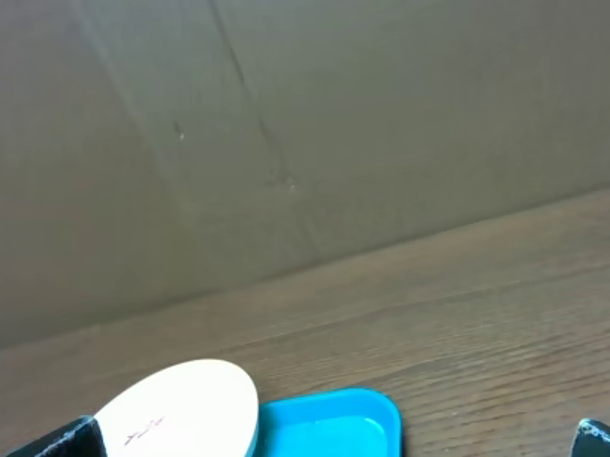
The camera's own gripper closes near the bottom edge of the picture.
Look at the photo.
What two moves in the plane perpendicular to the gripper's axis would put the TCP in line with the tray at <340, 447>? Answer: 0.2cm to the right / 19.2cm down
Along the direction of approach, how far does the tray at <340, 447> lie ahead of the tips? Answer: Around 19.2cm
